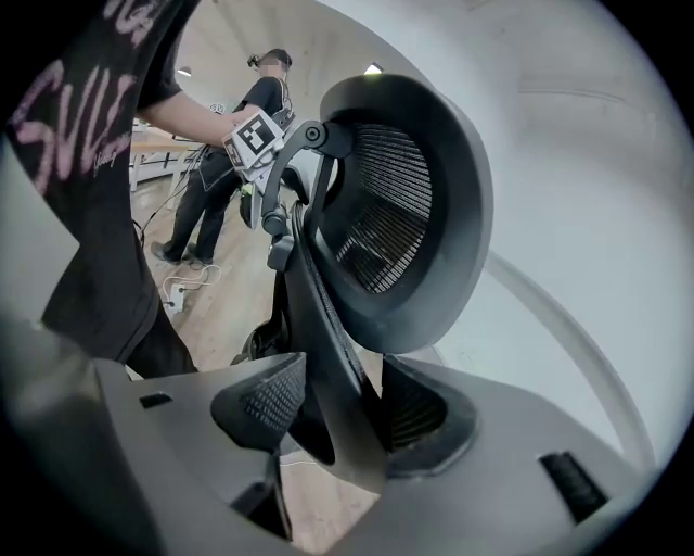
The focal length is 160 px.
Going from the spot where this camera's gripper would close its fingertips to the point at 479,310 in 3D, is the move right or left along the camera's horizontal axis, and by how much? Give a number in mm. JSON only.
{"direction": "right", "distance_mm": 1160}

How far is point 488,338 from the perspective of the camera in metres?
1.043

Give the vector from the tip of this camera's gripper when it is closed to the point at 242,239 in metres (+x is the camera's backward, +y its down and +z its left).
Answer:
(-1.674, -0.496, 1.282)

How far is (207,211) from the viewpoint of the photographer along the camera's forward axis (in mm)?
913

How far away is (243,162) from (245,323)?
1.158 m

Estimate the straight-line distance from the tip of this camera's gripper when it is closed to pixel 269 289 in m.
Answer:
1.553

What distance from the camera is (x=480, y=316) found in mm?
1162

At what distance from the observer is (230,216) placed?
1.995 metres

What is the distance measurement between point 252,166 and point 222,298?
1.229 metres

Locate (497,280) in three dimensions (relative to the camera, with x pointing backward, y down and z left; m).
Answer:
(-1.132, 0.044, -1.297)

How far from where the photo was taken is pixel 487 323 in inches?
43.18

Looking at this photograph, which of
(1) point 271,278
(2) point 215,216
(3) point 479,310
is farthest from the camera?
(1) point 271,278

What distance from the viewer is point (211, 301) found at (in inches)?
39.66

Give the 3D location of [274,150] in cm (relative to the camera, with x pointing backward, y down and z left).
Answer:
(-23.0, -21.7, 12.6)

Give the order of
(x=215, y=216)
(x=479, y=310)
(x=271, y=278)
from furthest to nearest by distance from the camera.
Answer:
1. (x=271, y=278)
2. (x=479, y=310)
3. (x=215, y=216)

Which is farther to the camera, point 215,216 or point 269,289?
point 269,289

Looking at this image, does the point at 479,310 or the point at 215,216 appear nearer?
the point at 215,216

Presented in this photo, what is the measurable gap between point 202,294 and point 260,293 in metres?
0.489

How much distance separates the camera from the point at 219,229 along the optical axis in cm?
106.0

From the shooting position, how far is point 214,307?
98.4 centimetres

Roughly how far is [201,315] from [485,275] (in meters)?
2.302

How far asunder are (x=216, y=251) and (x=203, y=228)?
0.499 m

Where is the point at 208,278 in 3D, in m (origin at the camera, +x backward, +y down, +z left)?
(-1.123, 0.024, 1.155)

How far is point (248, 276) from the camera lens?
1.422 meters

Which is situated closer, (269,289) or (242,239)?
(269,289)

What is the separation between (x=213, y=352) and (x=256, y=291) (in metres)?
0.664
